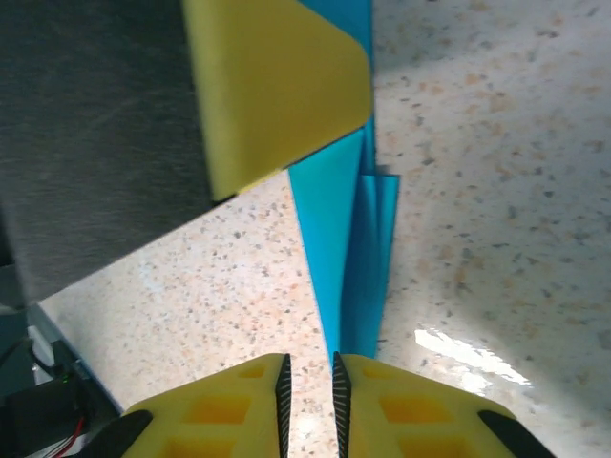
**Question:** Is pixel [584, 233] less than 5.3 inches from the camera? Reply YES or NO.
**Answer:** YES

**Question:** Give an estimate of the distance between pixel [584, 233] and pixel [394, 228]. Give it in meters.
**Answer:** ~0.048 meters

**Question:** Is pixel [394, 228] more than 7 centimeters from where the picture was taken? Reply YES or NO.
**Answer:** YES

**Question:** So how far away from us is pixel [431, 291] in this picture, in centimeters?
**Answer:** ~11.0 centimeters

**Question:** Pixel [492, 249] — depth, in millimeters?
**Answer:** ~97 millimeters

